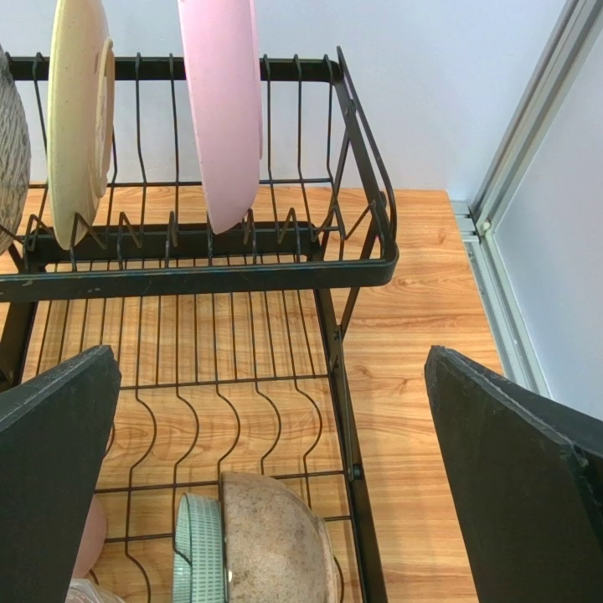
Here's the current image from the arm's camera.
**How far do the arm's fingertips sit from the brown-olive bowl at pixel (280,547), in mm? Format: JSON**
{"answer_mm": 195}

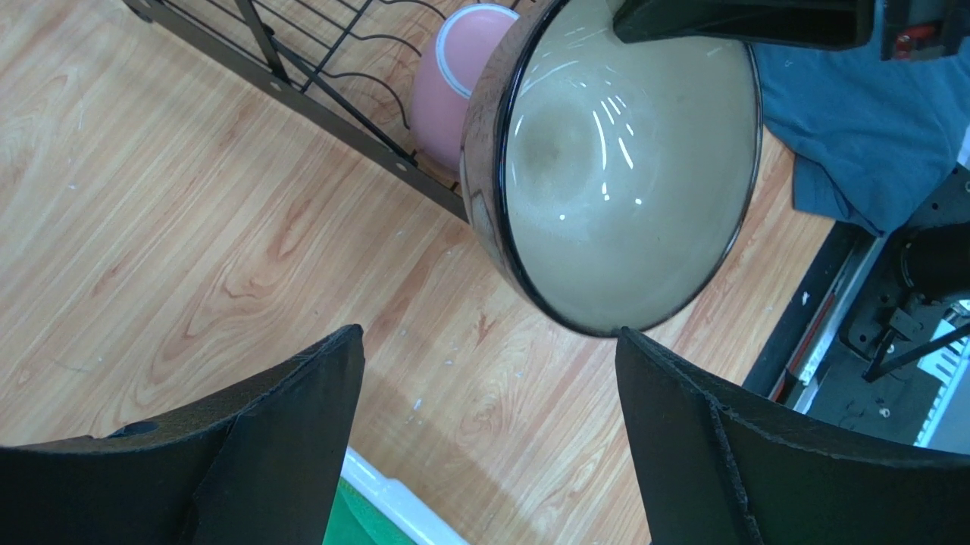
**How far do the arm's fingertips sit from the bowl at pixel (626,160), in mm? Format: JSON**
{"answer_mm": 117}

